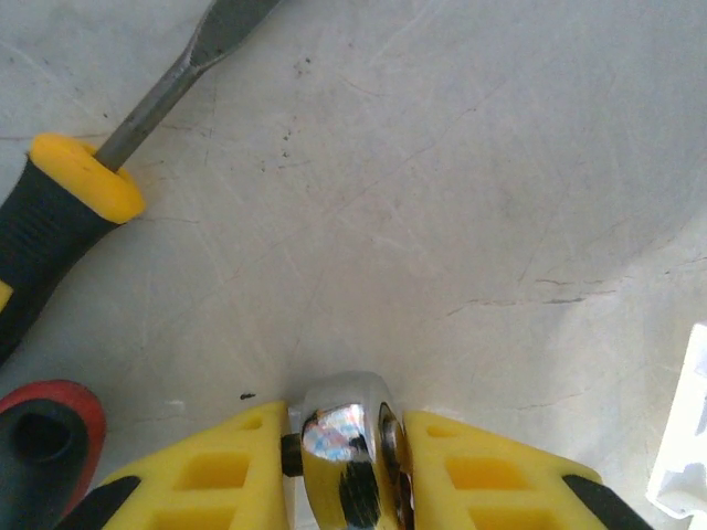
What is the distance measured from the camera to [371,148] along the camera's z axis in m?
0.079

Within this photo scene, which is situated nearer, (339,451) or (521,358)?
(339,451)

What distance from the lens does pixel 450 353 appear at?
0.095 m

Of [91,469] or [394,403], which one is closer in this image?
[91,469]

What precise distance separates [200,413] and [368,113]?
6.8 cm

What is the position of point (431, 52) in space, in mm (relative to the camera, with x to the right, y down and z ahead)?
(15, -38, 76)

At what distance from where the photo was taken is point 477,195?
85 mm

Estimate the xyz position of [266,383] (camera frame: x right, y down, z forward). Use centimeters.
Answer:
(-1.7, 2.4, 9.0)

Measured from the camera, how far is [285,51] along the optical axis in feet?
0.238

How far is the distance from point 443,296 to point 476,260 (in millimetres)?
10

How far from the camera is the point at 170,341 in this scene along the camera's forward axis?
84 millimetres

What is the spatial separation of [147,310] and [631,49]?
0.343 ft

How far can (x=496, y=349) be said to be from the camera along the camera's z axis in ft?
0.317

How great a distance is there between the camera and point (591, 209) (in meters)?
0.090

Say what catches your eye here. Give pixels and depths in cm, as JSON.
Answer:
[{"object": "ratchet", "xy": [345, 425], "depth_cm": 7.4}]

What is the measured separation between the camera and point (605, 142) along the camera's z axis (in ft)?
0.284

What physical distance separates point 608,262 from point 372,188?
5.6cm
